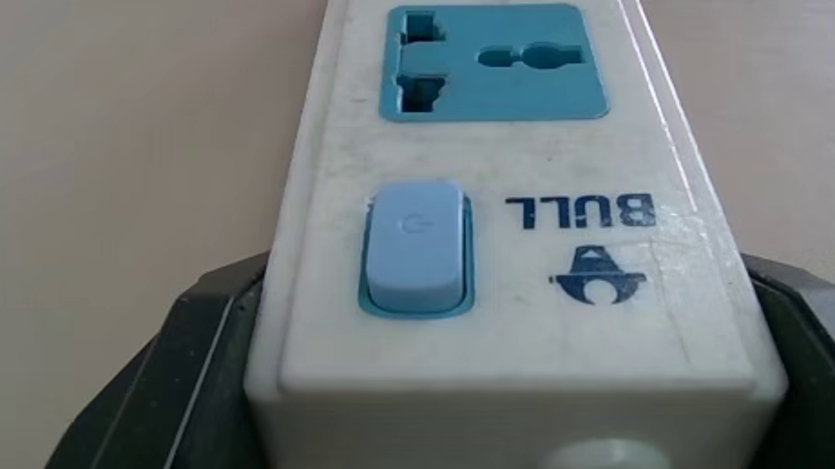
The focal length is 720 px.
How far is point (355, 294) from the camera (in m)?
0.079
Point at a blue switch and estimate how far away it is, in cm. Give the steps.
Position in the image: (417, 248)
Edge pixels: (363, 248), (468, 248)
Apparent size = 468 - 363 = 105 px
Physical size ~ 1.2 cm
Depth = focal length * physical size / apparent size = 720 * 1.2 / 105 = 8.2 cm
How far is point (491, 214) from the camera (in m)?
0.088
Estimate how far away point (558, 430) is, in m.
0.076
